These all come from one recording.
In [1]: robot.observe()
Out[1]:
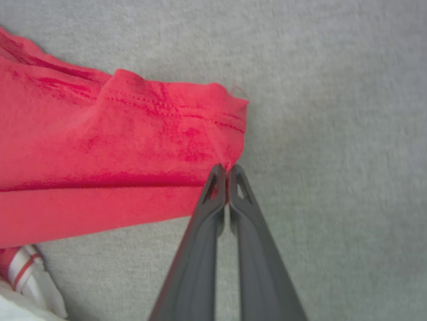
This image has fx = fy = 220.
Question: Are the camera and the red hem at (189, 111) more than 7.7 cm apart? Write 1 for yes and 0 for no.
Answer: 1

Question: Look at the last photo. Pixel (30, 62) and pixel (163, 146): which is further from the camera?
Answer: Pixel (30, 62).

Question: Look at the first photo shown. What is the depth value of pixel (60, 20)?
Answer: Around 16.4 cm.

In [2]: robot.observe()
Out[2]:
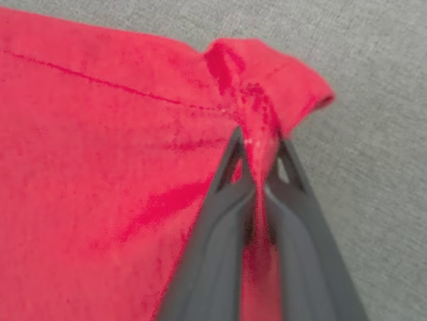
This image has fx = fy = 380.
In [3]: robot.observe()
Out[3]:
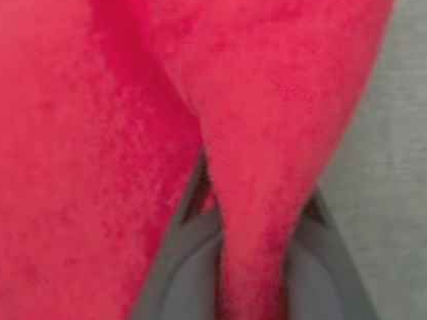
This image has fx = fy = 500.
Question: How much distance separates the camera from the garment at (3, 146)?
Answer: Around 15.3 cm.

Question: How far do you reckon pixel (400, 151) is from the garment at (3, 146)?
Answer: Around 12.4 cm.

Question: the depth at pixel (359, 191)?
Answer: Around 15.9 cm.

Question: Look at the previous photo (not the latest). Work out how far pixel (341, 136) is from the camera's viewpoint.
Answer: Around 17.0 cm.

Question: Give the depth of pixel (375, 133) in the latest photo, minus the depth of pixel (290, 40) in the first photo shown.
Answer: 3.0 cm.

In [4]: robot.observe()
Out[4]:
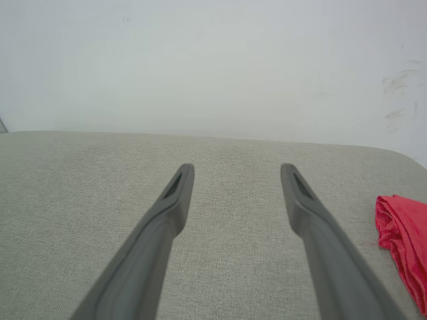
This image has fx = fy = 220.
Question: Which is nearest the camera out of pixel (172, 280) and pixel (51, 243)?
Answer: Pixel (172, 280).

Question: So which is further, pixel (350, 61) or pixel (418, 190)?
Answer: Pixel (350, 61).

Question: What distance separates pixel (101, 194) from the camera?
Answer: Around 35.7 cm.

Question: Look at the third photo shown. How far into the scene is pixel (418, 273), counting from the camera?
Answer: Around 15.4 cm.

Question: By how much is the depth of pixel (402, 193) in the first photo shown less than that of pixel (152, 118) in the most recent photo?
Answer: 62.4 cm.

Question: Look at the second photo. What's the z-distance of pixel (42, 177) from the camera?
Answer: Around 19.0 cm.

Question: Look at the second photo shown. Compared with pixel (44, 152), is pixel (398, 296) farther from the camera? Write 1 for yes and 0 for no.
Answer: 0

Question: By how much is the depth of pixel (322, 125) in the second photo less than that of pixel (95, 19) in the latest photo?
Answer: 44.9 cm.

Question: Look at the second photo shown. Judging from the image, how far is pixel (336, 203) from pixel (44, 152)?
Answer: Around 14.1 cm.

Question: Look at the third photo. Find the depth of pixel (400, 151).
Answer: Around 15.9 cm.

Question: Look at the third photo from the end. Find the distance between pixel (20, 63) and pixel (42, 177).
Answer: Around 6.0 cm.

